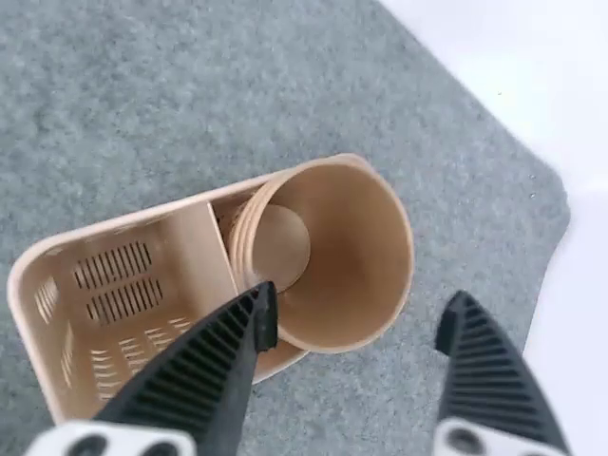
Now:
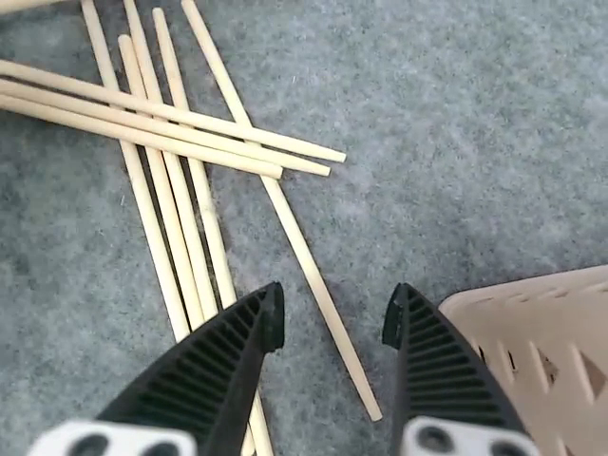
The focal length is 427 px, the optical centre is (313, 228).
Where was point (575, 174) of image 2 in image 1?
[165, 143]
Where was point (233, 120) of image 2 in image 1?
out of view
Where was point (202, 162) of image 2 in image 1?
out of view
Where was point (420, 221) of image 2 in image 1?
[28, 183]
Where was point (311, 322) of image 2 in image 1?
out of view
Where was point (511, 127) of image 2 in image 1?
[112, 109]
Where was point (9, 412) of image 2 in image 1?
out of view
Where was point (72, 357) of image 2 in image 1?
out of view
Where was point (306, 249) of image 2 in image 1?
out of view
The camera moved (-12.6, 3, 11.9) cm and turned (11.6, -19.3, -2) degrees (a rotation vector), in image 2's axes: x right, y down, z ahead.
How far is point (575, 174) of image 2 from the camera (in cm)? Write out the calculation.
In image 1: (165, 143)
Lens distortion: small
Without the rotation = (165, 143) rotated by (-11.6, 19.3, 2) degrees = (317, 231)
Parallax in x = 317 - 575 = -258 px
Pixels from centre = 317 - 313 = 4 px
Depth = (focal length * move right - pixels from centre * move ahead) / parallax = (427 * (-12.6) - 4 * 11.9) / (-258) = (-5380.2 - 47.6) / (-258) = -5427.8 / (-258) = 21.0 cm
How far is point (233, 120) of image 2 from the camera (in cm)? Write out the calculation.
In image 1: out of view, so can't triangulate
Estimated depth ≈ 18.6 cm
